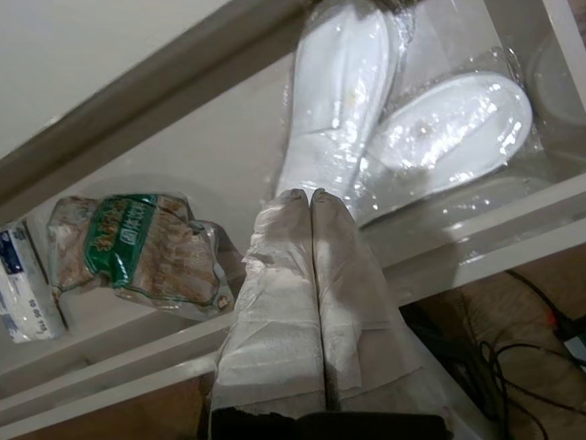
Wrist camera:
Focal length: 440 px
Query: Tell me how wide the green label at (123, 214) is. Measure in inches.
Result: roughly 2.7 inches
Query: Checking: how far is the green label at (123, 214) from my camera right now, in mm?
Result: roughly 561 millimeters
